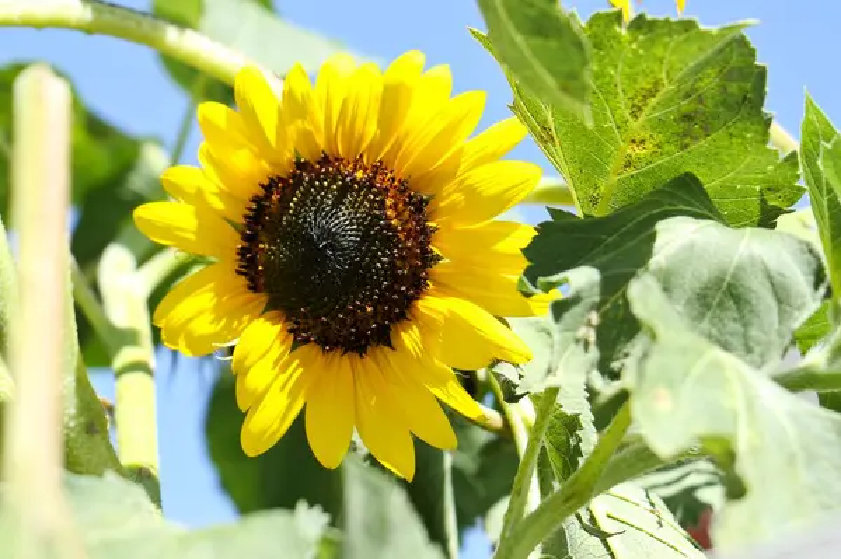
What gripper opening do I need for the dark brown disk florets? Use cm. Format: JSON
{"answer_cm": 5.9}
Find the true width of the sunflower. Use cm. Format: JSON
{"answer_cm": 12.6}
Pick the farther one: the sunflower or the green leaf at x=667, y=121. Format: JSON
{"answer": "sunflower"}
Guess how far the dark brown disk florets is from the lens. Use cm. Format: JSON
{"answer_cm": 59.7}
